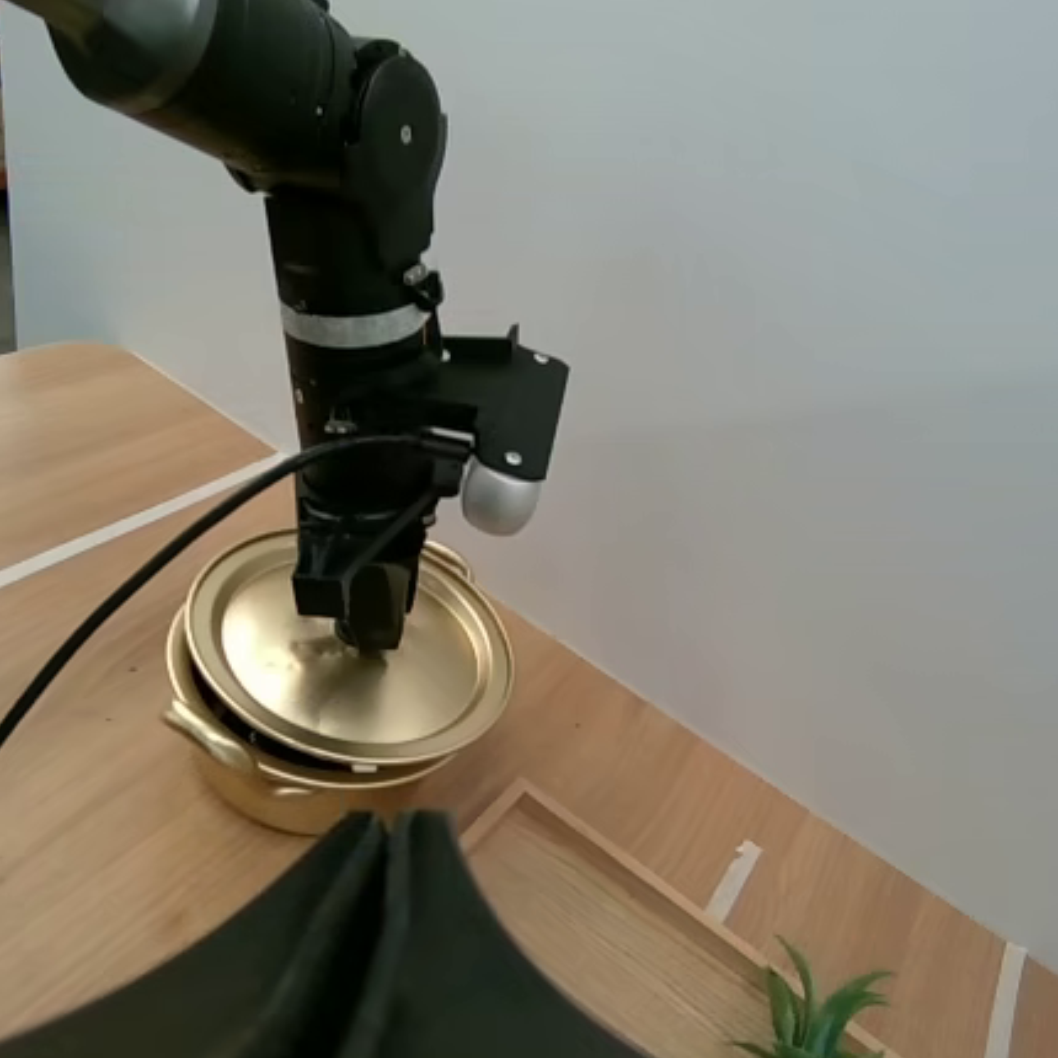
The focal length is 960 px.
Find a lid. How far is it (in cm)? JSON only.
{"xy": [407, 704], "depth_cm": 47.8}
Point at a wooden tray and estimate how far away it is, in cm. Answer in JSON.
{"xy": [626, 948], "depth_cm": 49.1}
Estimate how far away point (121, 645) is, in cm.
56.0
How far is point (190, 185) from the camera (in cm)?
69.7
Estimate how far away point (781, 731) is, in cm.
61.1
